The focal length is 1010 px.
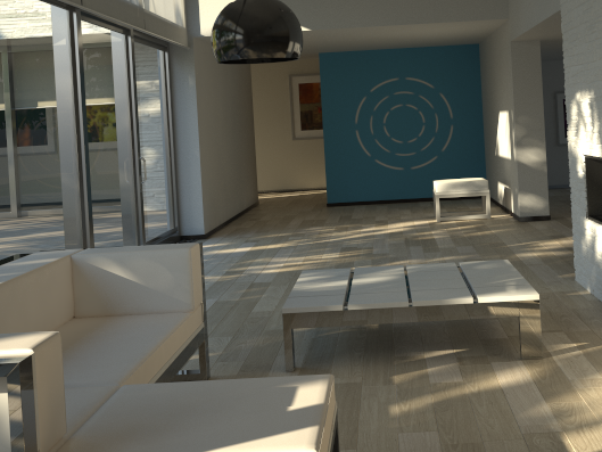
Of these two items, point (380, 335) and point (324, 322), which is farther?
point (380, 335)

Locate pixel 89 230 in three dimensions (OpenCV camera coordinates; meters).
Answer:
(-1.47, 0.02, 7.19)

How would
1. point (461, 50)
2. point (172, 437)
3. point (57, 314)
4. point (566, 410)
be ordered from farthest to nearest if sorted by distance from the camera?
1. point (461, 50)
2. point (57, 314)
3. point (566, 410)
4. point (172, 437)

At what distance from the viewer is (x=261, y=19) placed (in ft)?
9.68

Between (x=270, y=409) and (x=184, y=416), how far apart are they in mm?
238

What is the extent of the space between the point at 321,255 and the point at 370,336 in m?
3.58

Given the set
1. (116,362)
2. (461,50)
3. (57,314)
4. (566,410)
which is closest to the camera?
(116,362)

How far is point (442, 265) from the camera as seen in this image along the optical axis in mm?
5879

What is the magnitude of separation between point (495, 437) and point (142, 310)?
170cm

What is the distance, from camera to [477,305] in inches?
188

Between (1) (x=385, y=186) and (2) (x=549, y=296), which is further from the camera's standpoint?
(1) (x=385, y=186)

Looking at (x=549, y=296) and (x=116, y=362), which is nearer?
(x=116, y=362)

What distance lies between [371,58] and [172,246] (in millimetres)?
9958

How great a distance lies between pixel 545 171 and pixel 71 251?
23.3 feet

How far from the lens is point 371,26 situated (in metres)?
10.7

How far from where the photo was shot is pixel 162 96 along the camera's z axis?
1069 centimetres

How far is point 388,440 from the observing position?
3.75m

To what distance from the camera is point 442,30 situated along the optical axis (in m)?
11.6

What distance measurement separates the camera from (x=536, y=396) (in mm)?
4160

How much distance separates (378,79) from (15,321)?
1079 cm

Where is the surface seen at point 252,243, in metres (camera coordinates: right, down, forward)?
(-0.50, 0.17, 10.47)

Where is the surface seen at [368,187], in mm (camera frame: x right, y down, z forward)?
(958, -551, 14349)

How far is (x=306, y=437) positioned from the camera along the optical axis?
2622 mm
